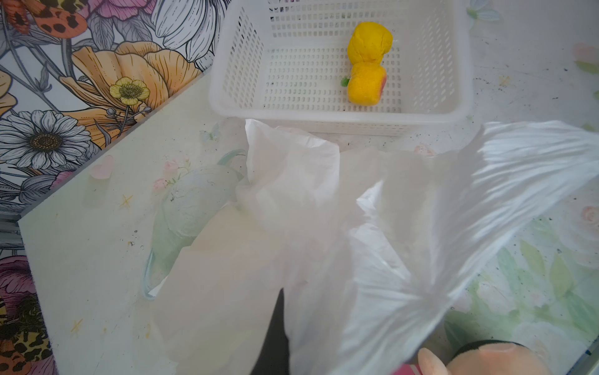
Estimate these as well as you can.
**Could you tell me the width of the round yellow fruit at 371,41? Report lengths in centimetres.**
7.0 centimetres.

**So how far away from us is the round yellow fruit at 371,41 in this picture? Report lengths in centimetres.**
34.9 centimetres.

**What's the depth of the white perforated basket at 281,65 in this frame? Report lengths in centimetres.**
43.3 centimetres.

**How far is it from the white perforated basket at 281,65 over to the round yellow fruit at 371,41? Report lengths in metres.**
0.175 metres.

